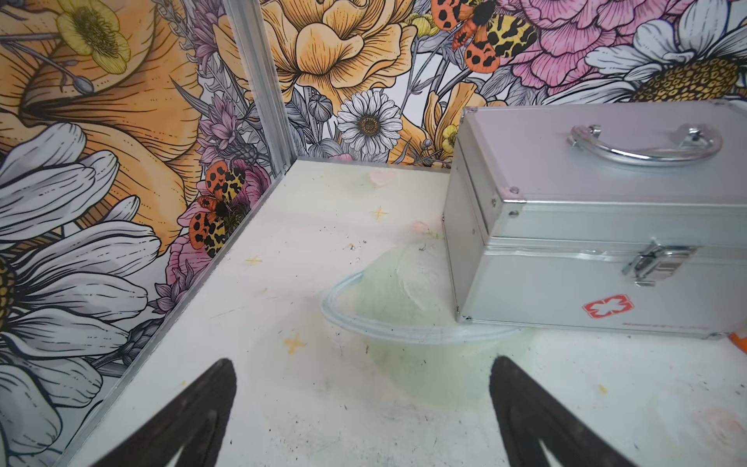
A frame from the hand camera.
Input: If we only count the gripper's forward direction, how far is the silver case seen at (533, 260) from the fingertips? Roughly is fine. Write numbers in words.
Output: Four inches.
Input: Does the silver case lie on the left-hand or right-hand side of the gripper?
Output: Right.
